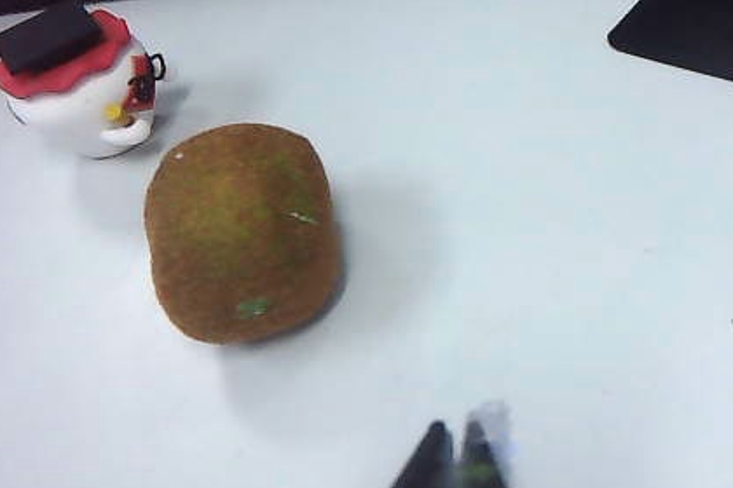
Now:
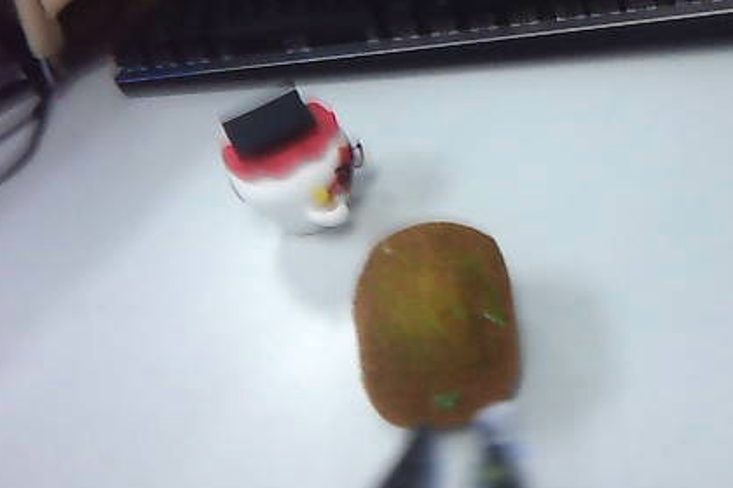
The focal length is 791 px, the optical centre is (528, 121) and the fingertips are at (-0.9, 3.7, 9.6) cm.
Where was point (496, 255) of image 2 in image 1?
[309, 154]
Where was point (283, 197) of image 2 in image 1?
[68, 116]
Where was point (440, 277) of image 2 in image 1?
[238, 177]
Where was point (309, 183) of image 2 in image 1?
[98, 99]
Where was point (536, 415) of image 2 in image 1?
[358, 317]
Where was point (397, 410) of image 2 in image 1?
[196, 324]
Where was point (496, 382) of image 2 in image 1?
[311, 285]
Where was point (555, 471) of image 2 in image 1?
[378, 368]
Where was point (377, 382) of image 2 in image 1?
[172, 295]
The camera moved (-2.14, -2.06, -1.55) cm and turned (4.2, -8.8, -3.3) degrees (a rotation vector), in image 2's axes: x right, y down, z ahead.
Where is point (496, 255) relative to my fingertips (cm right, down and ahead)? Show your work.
Same point in image 1: (309, 154)
Lens distortion: small
Without the rotation = (309, 154) rotated by (-4.2, 8.8, 3.3) degrees = (432, 202)
Shift in x = 432 - 496 = -64 px
Pixels from centre = 432 - 528 = -96 px
Depth = (focal length * move right - pixels from centre * move ahead) / shift = (791 * (-2.14) - (-96) * (-1.55)) / (-64) = (-1692.74 - 148.8) / (-64) = -1841.54 / (-64) = 28.8 cm
Right of the camera = (x - centre x) * depth / focal length = (496 - 528) * 28.8 / 791 = -1.2 cm
Down from the camera = (y - centre y) * depth / focal length = (255 - 121) * 28.8 / 791 = 4.9 cm
Offset = (right, down, depth) - fingertips = (-1.2, 4.9, 28.8) - (-0.9, 3.7, 9.6) = (-0.3, 1.2, 19.2) cm
Between the fingers? no
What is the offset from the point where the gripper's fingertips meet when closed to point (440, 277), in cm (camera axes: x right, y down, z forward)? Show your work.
Same point in image 1: (238, 177)
Lens distortion: small
Without the rotation = (238, 177) rotated by (-4.2, 8.8, 3.3) degrees = (364, 219)
Shift in x = 364 - 440 = -76 px
Pixels from centre = 364 - 528 = -164 px
Depth = (focal length * move right - pixels from centre * move ahead) / shift = (791 * (-2.14) - (-164) * (-1.55)) / (-76) = (-1692.74 - 254.2) / (-76) = -1946.94 / (-76) = 25.6 cm
Right of the camera = (x - centre x) * depth / focal length = (440 - 528) * 25.6 / 791 = -2.8 cm
Down from the camera = (y - centre y) * depth / focal length = (277 - 121) * 25.6 / 791 = 5.0 cm
Offset = (right, down, depth) - fingertips = (-2.8, 5.0, 25.6) - (-0.9, 3.7, 9.6) = (-1.9, 1.3, 16.0) cm
Between the fingers? no
